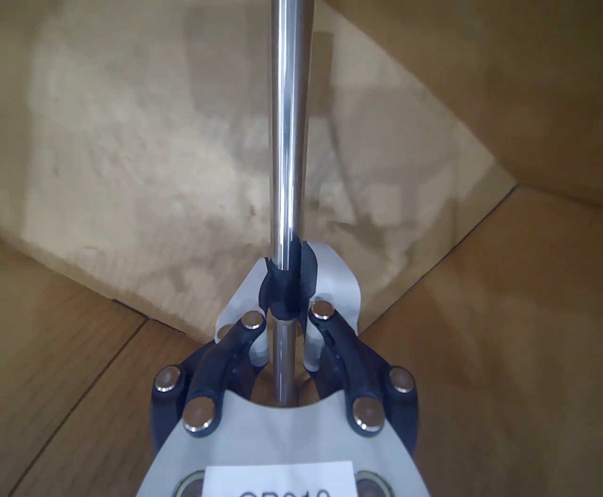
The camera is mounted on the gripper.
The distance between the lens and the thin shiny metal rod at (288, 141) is 8.5cm.
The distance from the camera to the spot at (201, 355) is 7.5cm.
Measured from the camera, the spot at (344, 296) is 8.7cm away.
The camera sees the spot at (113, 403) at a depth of 13.0cm.
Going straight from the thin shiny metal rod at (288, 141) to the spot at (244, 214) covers 5.9cm.
